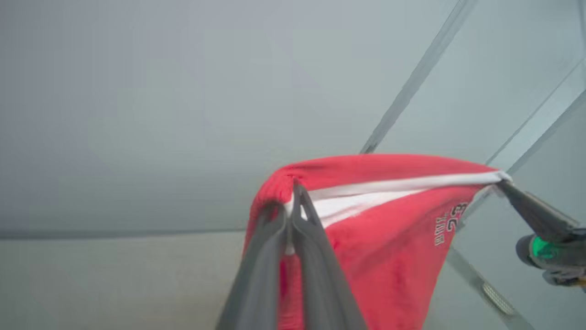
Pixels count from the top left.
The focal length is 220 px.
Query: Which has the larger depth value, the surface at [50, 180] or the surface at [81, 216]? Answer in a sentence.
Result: The surface at [81, 216] is further.
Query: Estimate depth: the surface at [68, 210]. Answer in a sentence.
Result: It's about 0.450 m away.
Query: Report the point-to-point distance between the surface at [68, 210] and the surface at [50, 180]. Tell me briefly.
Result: About 0.081 m apart.
